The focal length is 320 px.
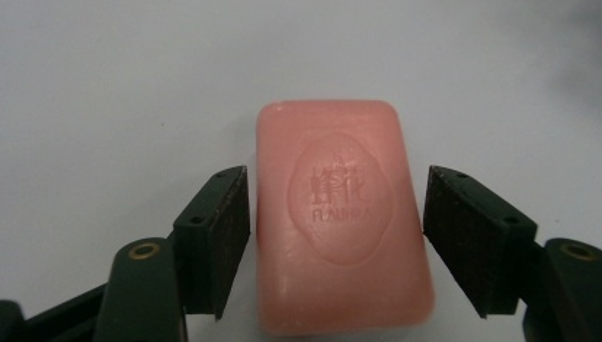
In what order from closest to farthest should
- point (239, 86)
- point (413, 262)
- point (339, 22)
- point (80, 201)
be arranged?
point (413, 262) < point (80, 201) < point (239, 86) < point (339, 22)

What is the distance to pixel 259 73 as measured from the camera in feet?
0.490

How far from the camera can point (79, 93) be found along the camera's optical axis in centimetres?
13.9

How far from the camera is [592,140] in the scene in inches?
5.67

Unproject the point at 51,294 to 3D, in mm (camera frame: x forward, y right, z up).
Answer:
(107, -85, -42)

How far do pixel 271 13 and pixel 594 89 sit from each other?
0.554 feet

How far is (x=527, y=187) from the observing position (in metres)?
0.133

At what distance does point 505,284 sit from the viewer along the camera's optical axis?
67mm

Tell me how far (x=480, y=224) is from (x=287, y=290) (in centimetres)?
4.7

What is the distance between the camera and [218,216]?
0.071 meters

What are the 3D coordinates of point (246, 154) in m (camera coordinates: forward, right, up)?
(0.132, -0.023, 0.007)

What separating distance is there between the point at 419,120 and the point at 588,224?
0.261 ft

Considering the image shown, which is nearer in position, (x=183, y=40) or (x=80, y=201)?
(x=80, y=201)

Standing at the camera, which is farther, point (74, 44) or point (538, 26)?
point (538, 26)

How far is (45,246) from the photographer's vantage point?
113 millimetres

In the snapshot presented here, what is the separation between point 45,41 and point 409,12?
7.31 inches

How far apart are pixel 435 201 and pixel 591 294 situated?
41 millimetres

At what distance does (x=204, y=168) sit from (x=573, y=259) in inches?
4.57

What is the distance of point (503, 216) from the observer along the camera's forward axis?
0.221 ft

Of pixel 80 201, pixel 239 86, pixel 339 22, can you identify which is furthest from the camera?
pixel 339 22

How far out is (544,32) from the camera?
0.171m

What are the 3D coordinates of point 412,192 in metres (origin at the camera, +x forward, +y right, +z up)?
(0.088, 0.031, -0.006)

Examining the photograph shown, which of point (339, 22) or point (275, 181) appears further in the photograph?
point (339, 22)
